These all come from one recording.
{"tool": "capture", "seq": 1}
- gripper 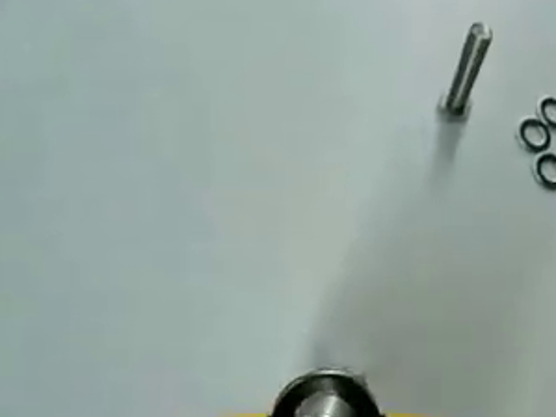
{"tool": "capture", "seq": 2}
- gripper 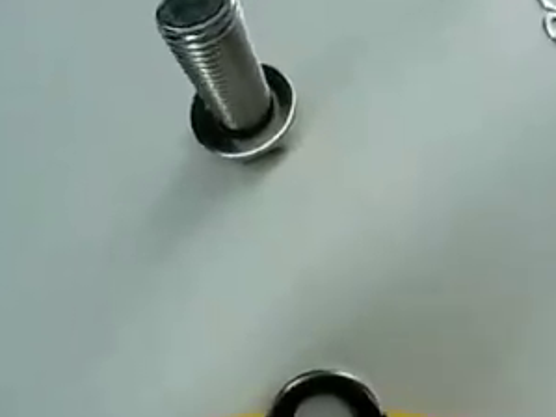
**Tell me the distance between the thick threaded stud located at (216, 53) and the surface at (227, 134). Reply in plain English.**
About 4.4 centimeters, straight-line.

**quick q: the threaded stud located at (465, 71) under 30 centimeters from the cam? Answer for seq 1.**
Yes

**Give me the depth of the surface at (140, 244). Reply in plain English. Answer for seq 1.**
19.8 centimeters from the camera.

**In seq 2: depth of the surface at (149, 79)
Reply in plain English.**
15.6 centimeters from the camera.

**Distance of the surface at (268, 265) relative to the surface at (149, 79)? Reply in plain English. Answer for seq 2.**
That's roughly 9.4 centimeters.

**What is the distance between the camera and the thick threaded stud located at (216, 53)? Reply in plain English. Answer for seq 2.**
About 8.6 centimeters from the camera.

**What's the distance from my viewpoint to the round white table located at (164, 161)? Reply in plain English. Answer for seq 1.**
About 20.8 centimeters from the camera.

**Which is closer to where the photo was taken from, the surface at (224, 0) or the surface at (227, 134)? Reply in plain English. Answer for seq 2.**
The surface at (224, 0) is in front.

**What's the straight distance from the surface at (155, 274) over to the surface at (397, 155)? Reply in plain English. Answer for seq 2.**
9.7 centimeters

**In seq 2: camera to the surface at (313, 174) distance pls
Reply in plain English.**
The depth is 13.7 centimeters.

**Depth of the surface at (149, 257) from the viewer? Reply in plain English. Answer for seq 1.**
Roughly 19.5 centimeters from the viewpoint.

